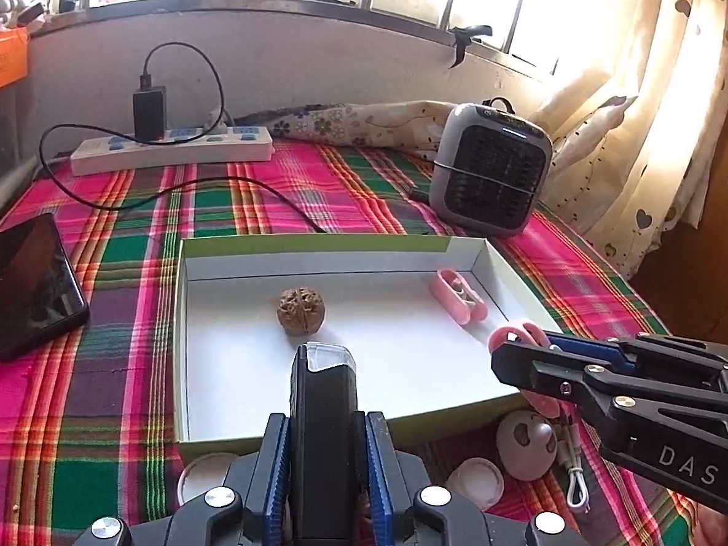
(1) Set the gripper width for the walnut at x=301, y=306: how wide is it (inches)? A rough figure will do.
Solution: around 1 in
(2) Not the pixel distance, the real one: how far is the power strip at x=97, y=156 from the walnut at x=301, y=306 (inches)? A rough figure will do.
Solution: around 14 in
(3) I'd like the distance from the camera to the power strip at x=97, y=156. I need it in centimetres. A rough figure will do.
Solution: around 35 cm
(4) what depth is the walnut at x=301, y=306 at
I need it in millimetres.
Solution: around 217 mm
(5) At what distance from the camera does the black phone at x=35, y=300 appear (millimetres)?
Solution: around 204 mm
